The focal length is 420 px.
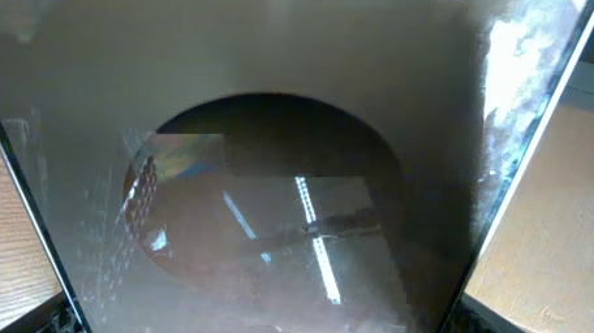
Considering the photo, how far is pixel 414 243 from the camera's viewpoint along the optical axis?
8.2 cm

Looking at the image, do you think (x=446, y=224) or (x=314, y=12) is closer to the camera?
(x=314, y=12)

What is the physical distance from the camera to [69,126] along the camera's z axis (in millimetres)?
67

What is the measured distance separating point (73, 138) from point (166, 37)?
0.97 inches

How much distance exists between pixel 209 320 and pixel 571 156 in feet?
2.83

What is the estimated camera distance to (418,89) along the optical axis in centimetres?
6.5

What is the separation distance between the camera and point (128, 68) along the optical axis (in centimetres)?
6.2

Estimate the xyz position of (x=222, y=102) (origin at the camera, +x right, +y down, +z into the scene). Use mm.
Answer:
(-12, -10, 66)

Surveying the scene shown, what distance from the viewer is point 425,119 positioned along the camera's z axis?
0.223 ft

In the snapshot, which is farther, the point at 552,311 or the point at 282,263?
the point at 552,311

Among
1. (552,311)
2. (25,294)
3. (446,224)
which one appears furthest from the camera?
(552,311)

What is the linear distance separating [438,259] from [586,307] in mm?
850

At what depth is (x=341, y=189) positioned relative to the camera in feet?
0.25

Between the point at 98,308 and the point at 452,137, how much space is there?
0.246 ft

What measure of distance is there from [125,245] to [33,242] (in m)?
0.29

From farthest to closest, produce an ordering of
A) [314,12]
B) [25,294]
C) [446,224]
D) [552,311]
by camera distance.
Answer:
[552,311] → [25,294] → [446,224] → [314,12]

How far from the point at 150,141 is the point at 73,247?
0.03 m

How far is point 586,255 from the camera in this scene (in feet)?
2.51

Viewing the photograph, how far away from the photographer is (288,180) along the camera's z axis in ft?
0.25

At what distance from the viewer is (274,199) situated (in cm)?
7.7

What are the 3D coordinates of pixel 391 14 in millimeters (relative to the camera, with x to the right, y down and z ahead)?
(13, -21, 59)

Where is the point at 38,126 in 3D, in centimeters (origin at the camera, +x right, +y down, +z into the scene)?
(-4.2, -0.6, 6.6)

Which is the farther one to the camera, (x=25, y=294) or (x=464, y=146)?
(x=25, y=294)
